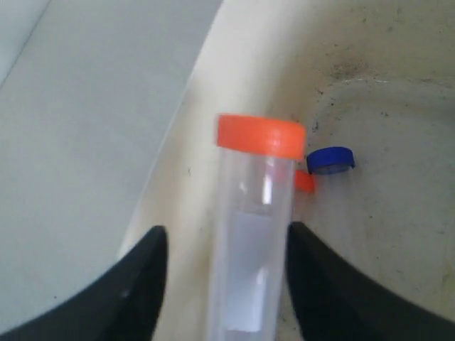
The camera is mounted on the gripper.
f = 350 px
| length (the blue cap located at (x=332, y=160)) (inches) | 1.4 |
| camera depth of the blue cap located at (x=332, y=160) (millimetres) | 270 |
